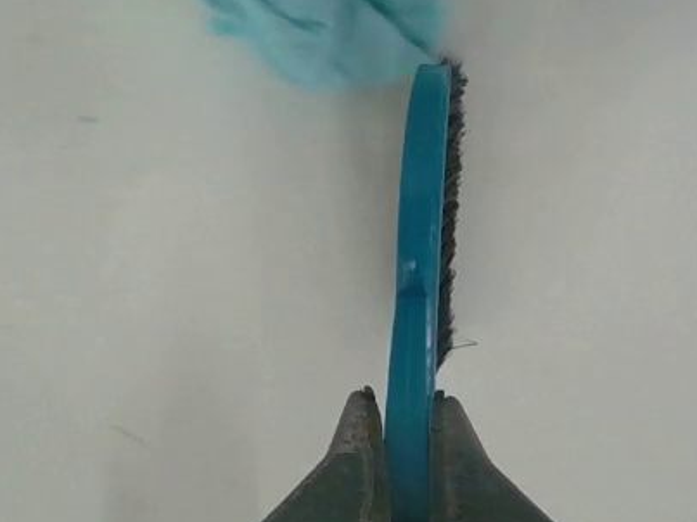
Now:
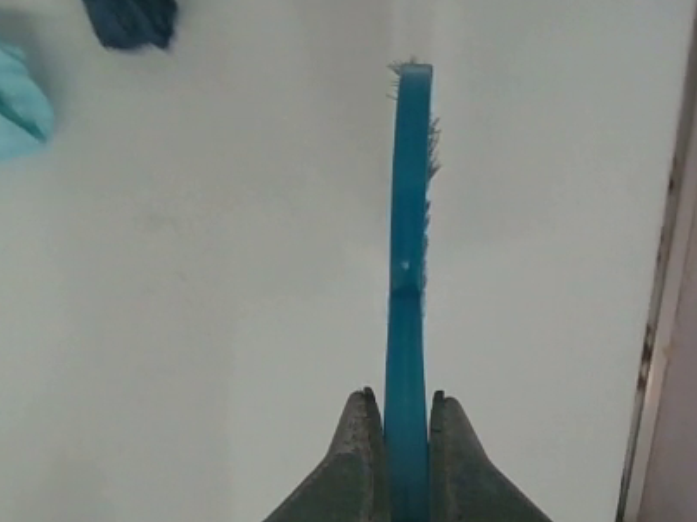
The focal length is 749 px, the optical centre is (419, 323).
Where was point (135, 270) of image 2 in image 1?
[329, 126]
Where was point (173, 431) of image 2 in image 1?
[343, 322]
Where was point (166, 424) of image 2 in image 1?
[337, 314]
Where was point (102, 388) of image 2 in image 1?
[273, 265]
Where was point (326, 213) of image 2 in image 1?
[553, 77]
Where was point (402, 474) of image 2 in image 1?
on the gripper
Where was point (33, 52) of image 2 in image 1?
out of view
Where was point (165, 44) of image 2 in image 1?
out of view
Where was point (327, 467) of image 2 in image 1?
on the gripper
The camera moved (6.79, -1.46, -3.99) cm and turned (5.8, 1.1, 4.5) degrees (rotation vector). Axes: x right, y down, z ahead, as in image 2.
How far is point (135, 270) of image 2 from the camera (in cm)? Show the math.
In image 1: (329, 126)
Lens distortion: small
Without the rotation = (329, 126) rotated by (-5.8, -1.1, -4.5) degrees = (304, 213)
Parallax in x = 304 - 135 = 169 px
Pixels from centre = 304 - 419 = -115 px
Depth = (focal length * move right - pixels from centre * move ahead) / parallax = (749 * 6.79 - (-115) * (-3.99)) / 169 = (5085.71 - 458.85) / 169 = 4626.86 / 169 = 27.4 cm
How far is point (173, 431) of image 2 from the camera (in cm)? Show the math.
In image 1: (343, 322)
Lens distortion: small
Without the rotation = (343, 322) rotated by (-5.8, -1.1, -4.5) degrees = (331, 405)
Parallax in x = 331 - 173 = 158 px
Pixels from centre = 331 - 419 = -88 px
Depth = (focal length * move right - pixels from centre * move ahead) / parallax = (749 * 6.79 - (-88) * (-3.99)) / 158 = (5085.71 - 351.12) / 158 = 4734.59 / 158 = 30.0 cm
